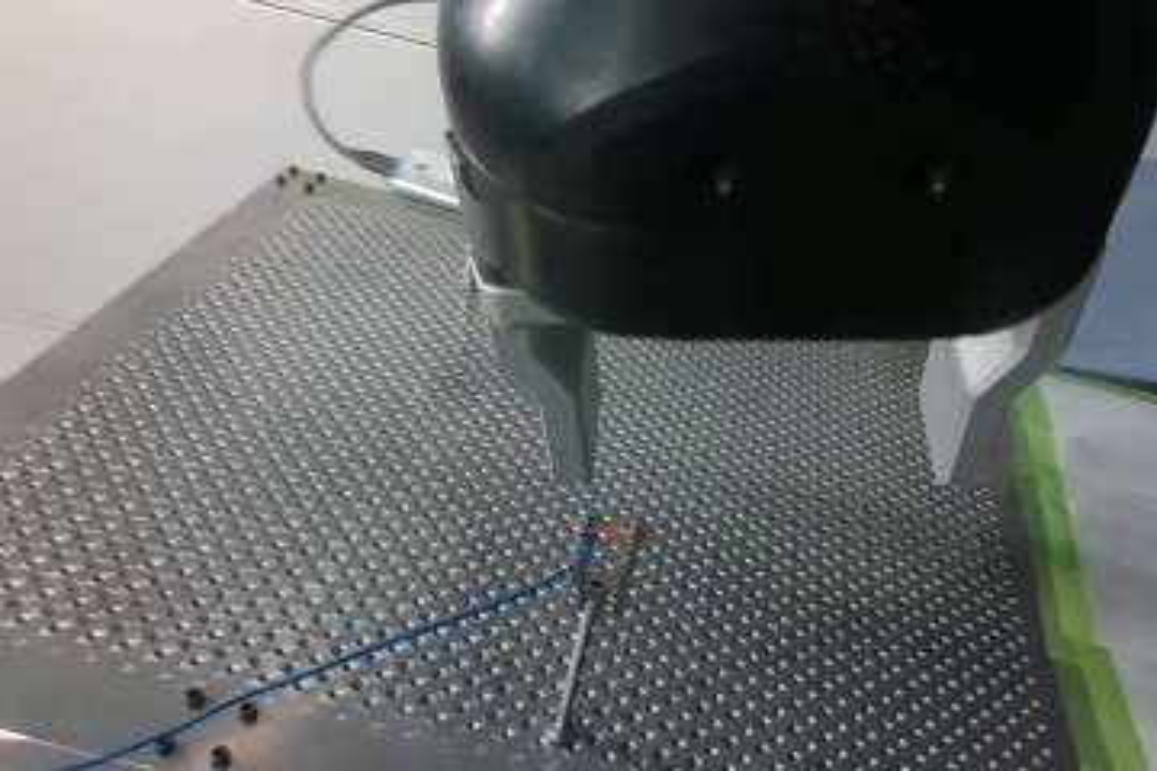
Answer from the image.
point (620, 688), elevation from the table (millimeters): 0
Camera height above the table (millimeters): 484
